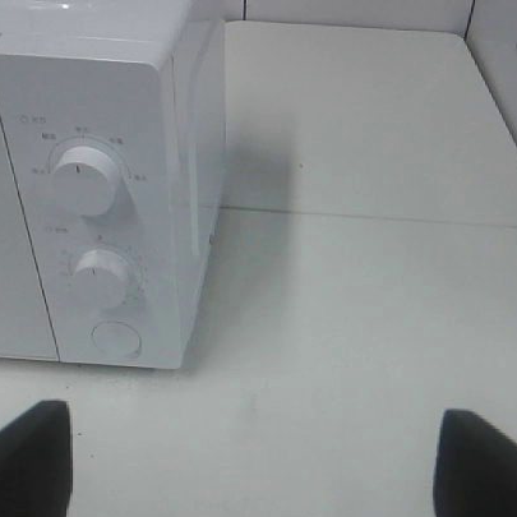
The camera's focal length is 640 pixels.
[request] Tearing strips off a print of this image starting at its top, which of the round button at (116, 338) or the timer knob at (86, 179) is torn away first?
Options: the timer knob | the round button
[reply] the timer knob
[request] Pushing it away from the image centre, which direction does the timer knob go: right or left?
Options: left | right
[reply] left
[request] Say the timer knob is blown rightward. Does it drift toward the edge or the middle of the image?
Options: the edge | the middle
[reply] the middle
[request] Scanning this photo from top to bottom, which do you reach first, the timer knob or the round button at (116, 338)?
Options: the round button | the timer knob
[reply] the timer knob
